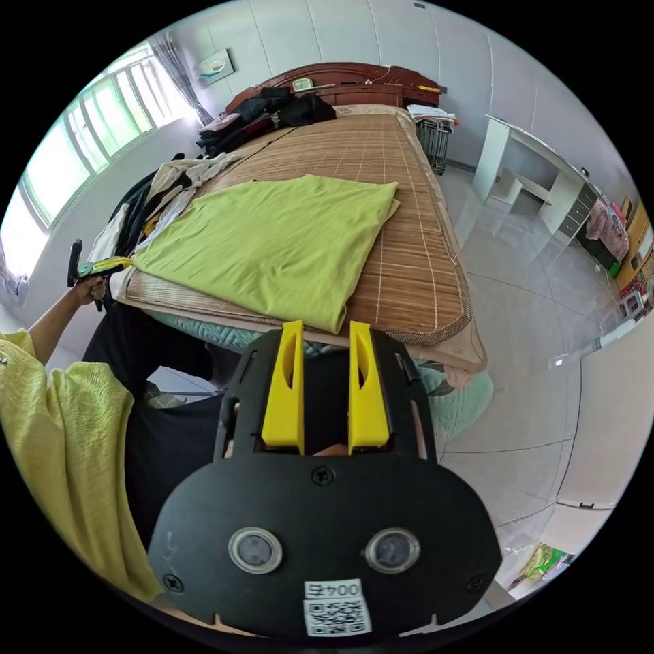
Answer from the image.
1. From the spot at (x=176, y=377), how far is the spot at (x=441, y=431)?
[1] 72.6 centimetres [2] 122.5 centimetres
[2] 122.5 centimetres
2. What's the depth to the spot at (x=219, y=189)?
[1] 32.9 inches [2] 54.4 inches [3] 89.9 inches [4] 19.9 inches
[4] 19.9 inches
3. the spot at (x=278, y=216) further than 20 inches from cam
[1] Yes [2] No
[2] No
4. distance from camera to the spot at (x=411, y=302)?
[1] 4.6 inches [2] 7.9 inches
[2] 7.9 inches
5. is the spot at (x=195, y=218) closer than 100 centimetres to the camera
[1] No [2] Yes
[2] Yes
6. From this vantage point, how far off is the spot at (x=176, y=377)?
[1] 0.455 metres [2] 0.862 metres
[2] 0.862 metres
